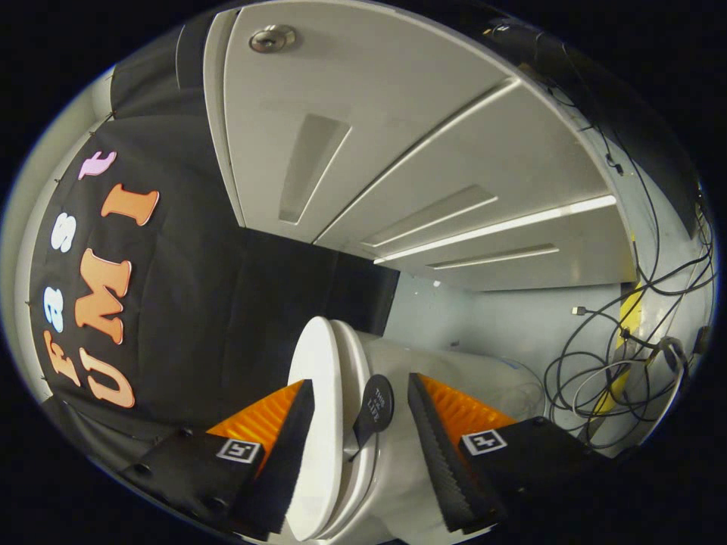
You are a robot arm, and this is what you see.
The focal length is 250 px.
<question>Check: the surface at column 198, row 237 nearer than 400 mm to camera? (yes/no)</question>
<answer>No</answer>
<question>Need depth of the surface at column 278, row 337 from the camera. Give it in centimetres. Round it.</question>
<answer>91 cm</answer>
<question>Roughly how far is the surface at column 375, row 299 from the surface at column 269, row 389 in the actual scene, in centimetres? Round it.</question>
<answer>66 cm</answer>
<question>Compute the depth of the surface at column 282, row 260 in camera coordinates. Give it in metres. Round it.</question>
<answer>0.91 m</answer>
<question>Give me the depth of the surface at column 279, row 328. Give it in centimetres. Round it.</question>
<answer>91 cm</answer>
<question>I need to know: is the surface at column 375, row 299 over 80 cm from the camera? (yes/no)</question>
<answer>Yes</answer>
